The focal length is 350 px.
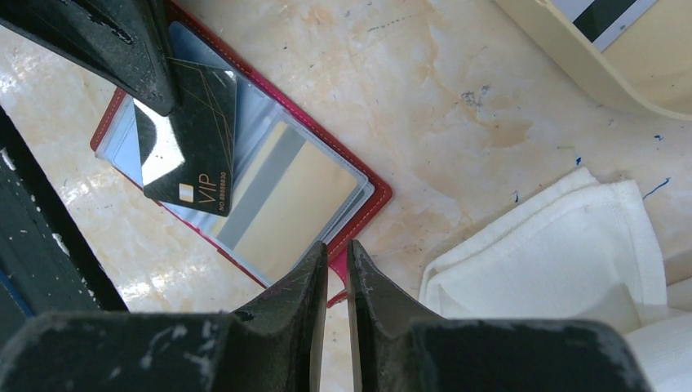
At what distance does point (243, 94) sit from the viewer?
184 mm

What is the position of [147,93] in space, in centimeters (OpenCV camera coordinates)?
(-9.7, -5.1, 17.0)

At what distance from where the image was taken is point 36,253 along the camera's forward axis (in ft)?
0.822

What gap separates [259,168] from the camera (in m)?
0.196

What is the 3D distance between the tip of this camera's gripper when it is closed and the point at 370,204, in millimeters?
53

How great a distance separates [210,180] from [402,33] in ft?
0.425

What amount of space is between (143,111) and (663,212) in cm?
27.5

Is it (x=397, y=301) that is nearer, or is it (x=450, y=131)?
(x=397, y=301)

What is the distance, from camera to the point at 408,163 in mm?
191

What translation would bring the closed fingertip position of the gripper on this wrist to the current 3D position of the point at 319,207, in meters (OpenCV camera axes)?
(-0.011, -0.016, 0.047)

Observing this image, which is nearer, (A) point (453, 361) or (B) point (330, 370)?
(A) point (453, 361)

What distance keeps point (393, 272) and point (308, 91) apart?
114 mm

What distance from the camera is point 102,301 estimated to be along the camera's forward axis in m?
0.257

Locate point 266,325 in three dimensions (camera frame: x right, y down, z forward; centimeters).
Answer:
(-1.5, 2.4, 6.6)

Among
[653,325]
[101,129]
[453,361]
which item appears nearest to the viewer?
[453,361]

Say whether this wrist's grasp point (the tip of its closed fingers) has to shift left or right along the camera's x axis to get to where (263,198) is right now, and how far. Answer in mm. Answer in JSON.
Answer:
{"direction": "left", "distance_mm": 43}

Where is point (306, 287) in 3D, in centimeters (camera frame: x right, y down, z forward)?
(-1.0, 2.3, 9.2)

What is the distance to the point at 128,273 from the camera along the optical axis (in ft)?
0.804

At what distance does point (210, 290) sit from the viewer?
238 millimetres

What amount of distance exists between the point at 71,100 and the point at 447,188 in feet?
0.754

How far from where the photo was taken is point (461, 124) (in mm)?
180

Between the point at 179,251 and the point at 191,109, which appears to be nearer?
the point at 191,109

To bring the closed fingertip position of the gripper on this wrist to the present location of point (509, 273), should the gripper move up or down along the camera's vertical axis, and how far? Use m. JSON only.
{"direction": "down", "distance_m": 0.020}

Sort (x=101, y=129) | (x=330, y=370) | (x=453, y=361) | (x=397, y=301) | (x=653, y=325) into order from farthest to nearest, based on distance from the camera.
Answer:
(x=330, y=370), (x=101, y=129), (x=653, y=325), (x=397, y=301), (x=453, y=361)

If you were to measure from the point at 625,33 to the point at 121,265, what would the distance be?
0.319 metres

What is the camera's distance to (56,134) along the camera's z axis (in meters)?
0.221

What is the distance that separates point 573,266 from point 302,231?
0.148m
